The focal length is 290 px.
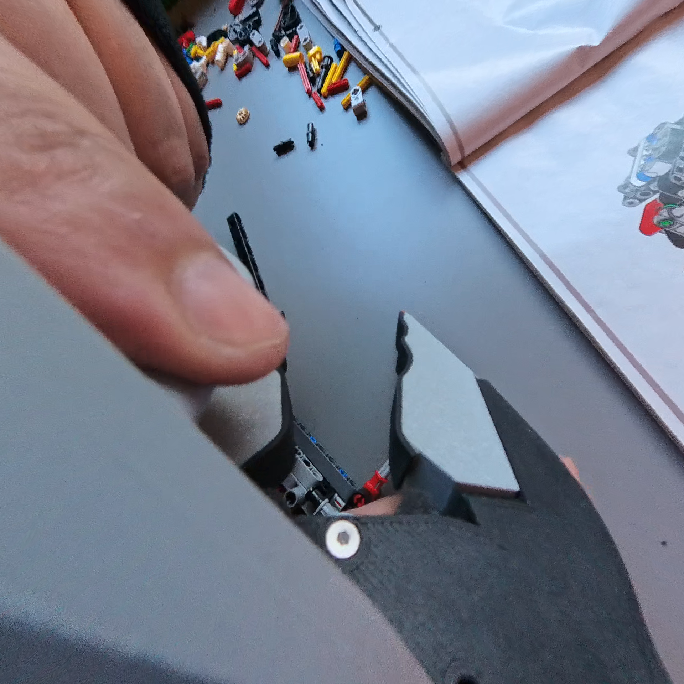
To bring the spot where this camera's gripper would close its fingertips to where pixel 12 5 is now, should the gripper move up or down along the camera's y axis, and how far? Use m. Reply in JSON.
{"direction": "up", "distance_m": 0.039}

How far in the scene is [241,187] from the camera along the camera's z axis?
233mm

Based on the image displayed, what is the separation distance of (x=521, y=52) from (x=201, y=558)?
22.2 centimetres

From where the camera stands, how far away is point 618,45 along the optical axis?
128 mm

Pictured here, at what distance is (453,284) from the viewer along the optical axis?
0.149 m

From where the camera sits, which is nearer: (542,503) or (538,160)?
(542,503)

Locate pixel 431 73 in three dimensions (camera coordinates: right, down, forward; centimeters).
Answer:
(4.8, -14.3, 15.2)

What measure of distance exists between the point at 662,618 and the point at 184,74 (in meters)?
0.230

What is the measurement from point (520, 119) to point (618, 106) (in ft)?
0.125

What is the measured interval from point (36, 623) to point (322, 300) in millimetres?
163

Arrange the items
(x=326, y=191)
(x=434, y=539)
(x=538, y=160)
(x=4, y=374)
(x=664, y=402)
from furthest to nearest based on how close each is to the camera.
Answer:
(x=326, y=191) > (x=538, y=160) > (x=664, y=402) > (x=434, y=539) > (x=4, y=374)

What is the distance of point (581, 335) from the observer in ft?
0.403

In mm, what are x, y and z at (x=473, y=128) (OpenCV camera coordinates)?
(64, -104, 141)

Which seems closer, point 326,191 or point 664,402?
point 664,402

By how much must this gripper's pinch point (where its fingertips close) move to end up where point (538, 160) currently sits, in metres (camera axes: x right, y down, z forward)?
(0.095, -0.073, -0.015)

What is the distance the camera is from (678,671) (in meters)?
0.095

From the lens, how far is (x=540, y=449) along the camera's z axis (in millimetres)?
70

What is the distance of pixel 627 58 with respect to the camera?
129mm

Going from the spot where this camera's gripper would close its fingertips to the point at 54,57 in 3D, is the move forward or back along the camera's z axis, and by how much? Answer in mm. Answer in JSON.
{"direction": "back", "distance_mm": 103}

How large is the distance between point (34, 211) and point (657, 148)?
198 millimetres

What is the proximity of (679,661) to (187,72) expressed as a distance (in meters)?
0.241

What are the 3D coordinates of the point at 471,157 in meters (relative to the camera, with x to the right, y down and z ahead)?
(0.069, -0.098, 0.153)

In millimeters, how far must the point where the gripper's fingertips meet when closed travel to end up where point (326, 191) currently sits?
98

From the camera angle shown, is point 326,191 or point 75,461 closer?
point 75,461

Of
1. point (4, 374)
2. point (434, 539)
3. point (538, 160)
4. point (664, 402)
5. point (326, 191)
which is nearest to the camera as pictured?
point (4, 374)

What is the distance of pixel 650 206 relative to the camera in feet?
0.382

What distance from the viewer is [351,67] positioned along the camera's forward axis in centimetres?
20.6
